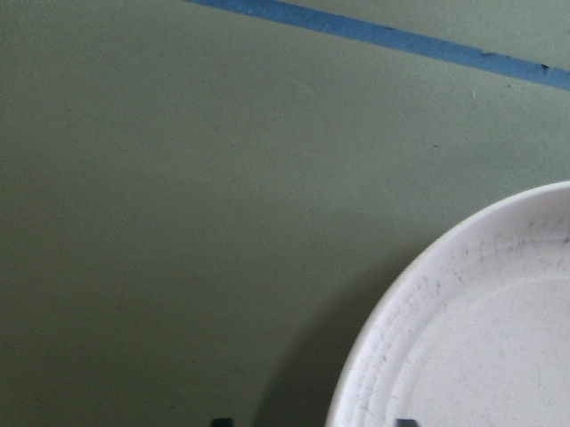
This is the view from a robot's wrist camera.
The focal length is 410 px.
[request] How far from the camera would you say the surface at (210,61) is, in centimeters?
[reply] Looks like 17.9 centimeters.
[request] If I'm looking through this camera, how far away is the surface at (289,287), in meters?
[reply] About 0.173 meters.
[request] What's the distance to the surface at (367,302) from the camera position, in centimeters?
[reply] 17.6 centimeters or so.
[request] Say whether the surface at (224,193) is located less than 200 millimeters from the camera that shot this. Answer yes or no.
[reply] yes
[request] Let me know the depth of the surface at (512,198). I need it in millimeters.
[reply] It's roughly 155 millimeters from the lens.
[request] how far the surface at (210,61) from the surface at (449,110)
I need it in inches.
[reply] Somewhere around 4.3 inches.
